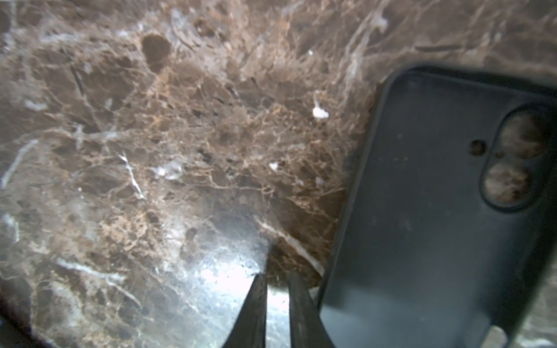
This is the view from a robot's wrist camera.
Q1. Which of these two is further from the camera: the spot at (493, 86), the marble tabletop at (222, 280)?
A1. The marble tabletop at (222, 280) is deeper.

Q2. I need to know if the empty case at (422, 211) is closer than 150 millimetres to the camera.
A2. Yes

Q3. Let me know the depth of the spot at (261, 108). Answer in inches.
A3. The spot at (261, 108) sits about 3.6 inches away.

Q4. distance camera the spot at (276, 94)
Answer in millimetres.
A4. Maybe 91 millimetres.

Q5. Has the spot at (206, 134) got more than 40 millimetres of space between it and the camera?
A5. Yes

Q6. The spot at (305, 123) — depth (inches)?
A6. 3.5 inches, roughly.

